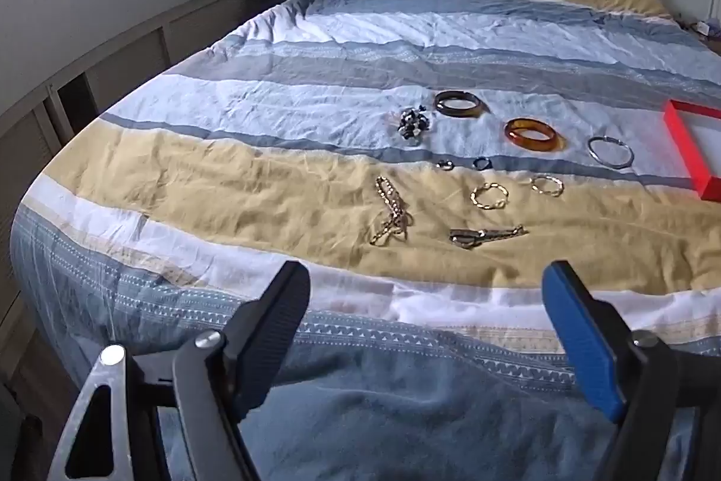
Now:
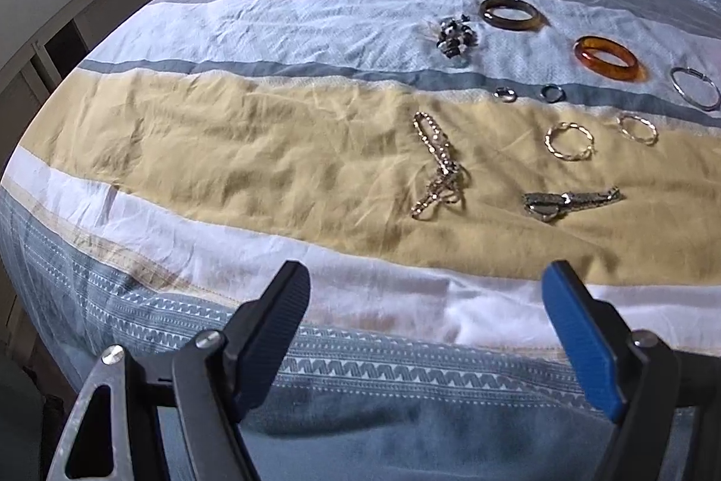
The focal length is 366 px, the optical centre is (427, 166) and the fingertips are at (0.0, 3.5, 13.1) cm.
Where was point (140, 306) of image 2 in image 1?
[169, 295]
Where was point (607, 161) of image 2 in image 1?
[516, 209]
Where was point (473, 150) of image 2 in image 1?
[416, 202]
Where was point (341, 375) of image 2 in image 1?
[313, 332]
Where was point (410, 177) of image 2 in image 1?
[371, 219]
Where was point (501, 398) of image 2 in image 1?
[419, 349]
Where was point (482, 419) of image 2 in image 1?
[403, 360]
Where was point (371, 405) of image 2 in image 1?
[331, 351]
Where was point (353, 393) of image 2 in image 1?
[320, 343]
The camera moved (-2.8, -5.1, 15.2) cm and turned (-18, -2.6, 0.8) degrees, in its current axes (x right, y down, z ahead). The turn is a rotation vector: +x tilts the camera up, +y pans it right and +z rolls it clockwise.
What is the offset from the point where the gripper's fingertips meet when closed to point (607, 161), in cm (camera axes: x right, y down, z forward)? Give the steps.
Same point in image 1: (516, 209)
Lens distortion: too large to triangulate
Estimated depth ≈ 25.7 cm
Right of the camera ≈ 13.9 cm
Down from the camera ≈ -0.4 cm
Offset = (right, down, depth) - fingertips = (13.9, -0.4, 25.7) - (0.0, 3.5, 13.1) = (13.9, -3.9, 12.6) cm
Is that point where the fingertips would close? no
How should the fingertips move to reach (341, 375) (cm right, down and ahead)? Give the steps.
Same point in image 1: (313, 332)
Lens distortion: large, but it has little effect on this depth
Without the rotation = (313, 332) rotated by (18, 2.6, -0.8) degrees = (341, 207)
Shift in y = 207 - 375 = -168 px
Pixels from centre = 207 - 166 = 41 px
Depth = (focal length · move down - pixels from centre · move ahead) / shift = (366 · (-5.1) - 41 · 15.2) / (-168) = (-1866.6 - 623.2) / (-168) = -2489.8 / (-168) = 14.8 cm
Right of the camera ≈ -4.0 cm
Down from the camera ≈ 9.8 cm
Offset = (right, down, depth) - fingertips = (-4.0, 9.8, 14.8) - (0.0, 3.5, 13.1) = (-4.0, 6.3, 1.7) cm
Is that point where the fingertips would close? no
